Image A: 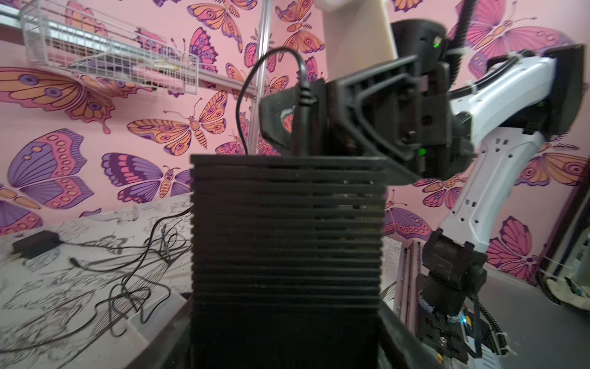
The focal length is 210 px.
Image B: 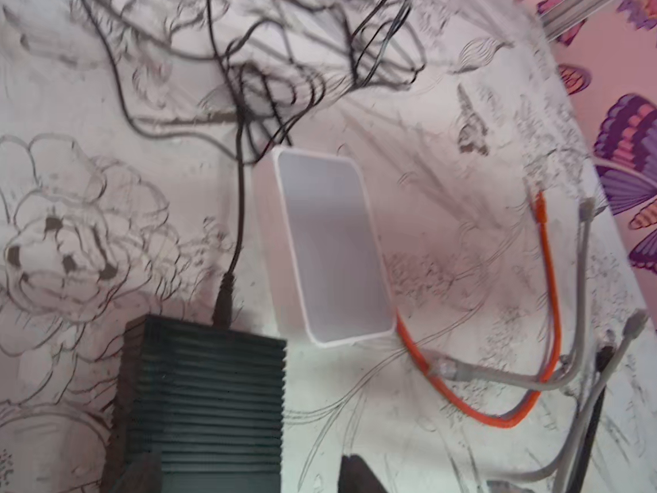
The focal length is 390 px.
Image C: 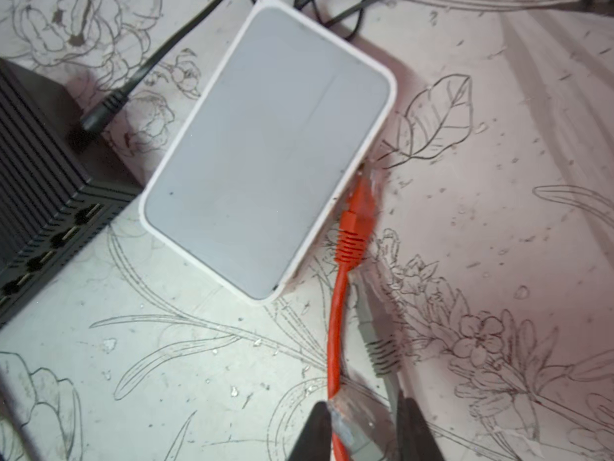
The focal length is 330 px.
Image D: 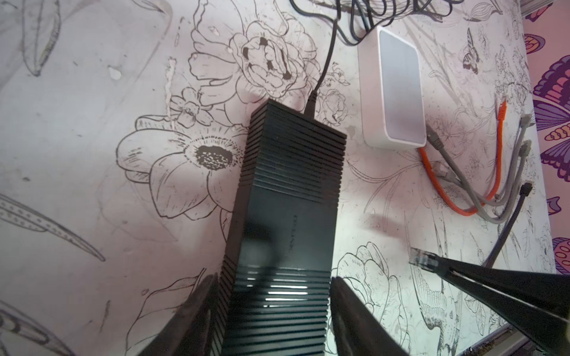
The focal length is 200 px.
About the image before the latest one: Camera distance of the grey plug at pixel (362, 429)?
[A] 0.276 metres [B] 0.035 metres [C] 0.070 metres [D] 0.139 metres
[D]
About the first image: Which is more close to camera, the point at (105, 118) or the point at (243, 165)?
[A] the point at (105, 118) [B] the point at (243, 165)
[B]
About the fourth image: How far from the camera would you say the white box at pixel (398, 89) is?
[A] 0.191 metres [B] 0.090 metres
[A]
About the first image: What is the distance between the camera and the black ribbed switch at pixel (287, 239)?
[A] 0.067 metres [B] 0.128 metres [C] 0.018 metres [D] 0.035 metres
[A]
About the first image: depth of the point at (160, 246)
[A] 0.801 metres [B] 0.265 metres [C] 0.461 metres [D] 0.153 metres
[C]
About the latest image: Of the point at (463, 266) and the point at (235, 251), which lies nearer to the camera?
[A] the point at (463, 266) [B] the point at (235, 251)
[B]
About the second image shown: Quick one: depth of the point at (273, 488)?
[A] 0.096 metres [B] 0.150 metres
[B]
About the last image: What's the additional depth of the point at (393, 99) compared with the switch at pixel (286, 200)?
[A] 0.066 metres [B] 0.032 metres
[A]
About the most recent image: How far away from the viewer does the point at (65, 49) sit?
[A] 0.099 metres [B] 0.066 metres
[A]
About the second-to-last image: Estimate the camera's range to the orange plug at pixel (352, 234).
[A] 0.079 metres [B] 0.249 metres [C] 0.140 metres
[C]
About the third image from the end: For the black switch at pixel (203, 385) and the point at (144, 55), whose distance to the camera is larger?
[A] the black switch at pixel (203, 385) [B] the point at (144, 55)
[B]
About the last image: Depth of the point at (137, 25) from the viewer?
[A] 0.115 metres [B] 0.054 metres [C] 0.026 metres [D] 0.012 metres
[A]
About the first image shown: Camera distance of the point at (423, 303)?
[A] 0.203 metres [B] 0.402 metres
[B]
